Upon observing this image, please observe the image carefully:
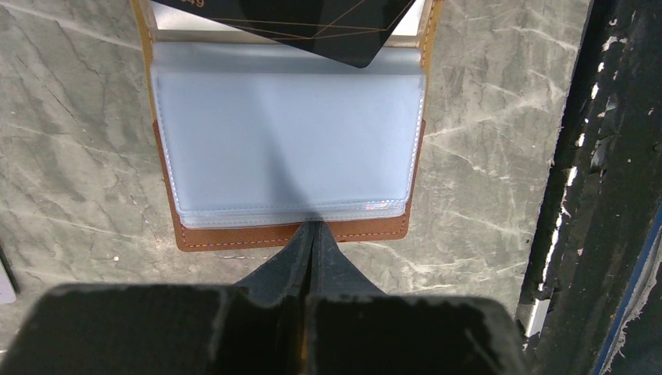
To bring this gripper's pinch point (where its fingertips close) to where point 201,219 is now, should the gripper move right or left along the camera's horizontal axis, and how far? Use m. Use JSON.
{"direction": "left", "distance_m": 0.045}

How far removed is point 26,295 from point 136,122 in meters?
0.097

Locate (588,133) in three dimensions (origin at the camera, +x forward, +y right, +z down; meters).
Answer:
(0.158, 0.122, -0.026)

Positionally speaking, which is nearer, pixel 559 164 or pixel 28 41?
pixel 28 41

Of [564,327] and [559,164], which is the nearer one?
[559,164]

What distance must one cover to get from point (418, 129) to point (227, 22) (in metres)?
0.077

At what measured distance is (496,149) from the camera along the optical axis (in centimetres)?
15.4

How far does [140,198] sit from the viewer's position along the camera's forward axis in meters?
0.138

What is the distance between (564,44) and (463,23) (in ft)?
0.155

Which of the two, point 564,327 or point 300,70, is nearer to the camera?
point 300,70

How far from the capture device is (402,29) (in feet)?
0.401

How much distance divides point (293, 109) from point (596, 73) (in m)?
0.135

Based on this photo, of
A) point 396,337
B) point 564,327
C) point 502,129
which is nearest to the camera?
point 396,337

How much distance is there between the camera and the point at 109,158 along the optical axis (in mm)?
130

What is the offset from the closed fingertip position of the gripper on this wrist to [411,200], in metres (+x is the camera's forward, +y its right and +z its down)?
(0.009, 0.044, -0.012)

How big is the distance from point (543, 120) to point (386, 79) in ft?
0.273

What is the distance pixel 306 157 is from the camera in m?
0.128

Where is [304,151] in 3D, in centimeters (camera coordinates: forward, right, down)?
(12.7, -1.0, -1.4)

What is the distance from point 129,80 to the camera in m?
0.120

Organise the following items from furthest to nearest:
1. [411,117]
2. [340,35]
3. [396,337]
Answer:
1. [411,117]
2. [340,35]
3. [396,337]

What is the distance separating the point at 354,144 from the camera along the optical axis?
0.421 ft

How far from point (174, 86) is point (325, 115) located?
0.052m

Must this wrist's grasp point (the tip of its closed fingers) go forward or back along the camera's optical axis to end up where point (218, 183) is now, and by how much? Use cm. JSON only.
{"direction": "back", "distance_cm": 2.3}

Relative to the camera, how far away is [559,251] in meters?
0.184

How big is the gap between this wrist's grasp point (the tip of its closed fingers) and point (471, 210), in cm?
7.8

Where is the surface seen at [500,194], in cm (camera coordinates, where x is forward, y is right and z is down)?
(16.4, 8.4, 0.2)

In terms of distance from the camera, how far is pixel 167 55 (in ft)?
0.362
